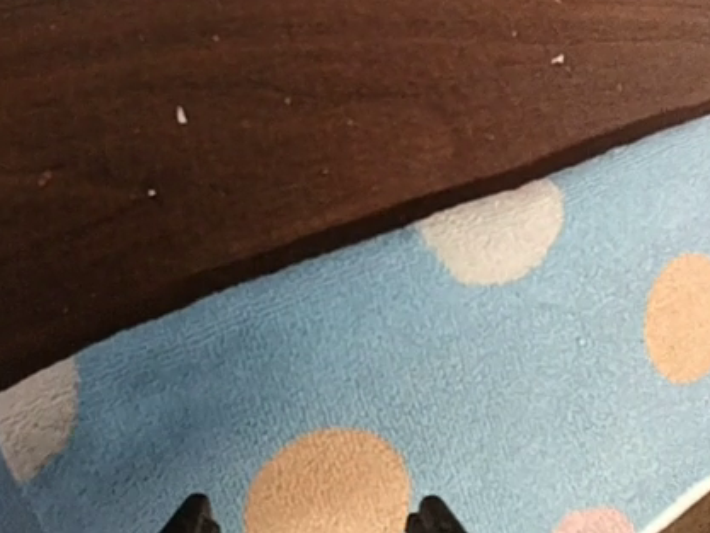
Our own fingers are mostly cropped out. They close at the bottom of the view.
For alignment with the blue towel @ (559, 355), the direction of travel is right.
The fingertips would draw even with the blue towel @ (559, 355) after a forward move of 6.1 cm.
